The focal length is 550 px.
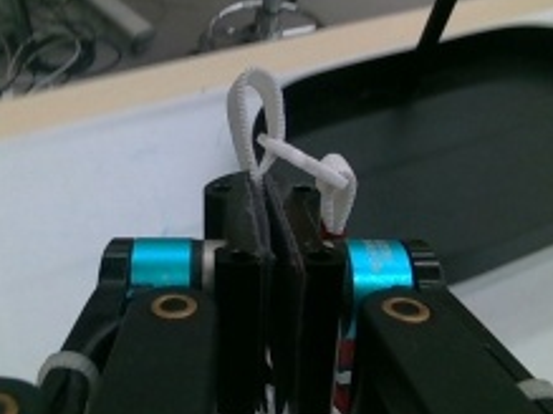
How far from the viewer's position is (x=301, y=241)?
0.09 metres

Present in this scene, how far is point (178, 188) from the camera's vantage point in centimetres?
32.1

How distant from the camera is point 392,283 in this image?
0.278 feet

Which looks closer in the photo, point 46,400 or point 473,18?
point 46,400

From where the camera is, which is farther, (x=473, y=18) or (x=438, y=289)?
(x=473, y=18)

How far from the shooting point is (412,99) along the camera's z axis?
39.8 cm

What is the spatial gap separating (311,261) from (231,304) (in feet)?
0.04

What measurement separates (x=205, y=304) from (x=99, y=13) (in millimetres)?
1740

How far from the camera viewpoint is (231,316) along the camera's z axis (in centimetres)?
8.3

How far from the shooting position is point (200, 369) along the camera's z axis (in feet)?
0.20

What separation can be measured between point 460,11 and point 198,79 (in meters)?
0.27

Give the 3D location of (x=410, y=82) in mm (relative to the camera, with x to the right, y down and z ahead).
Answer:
(93, -89, 403)

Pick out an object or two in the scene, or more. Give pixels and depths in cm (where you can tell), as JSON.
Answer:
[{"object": "cord", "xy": [273, 150]}, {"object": "black oval tray", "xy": [526, 150], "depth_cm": 37.1}]

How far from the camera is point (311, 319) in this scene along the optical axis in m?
0.08

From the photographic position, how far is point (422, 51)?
375 millimetres

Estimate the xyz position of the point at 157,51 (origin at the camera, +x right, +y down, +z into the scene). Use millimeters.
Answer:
(-354, -461, 1585)

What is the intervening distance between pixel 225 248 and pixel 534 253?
0.871 ft

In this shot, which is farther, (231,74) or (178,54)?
(178,54)
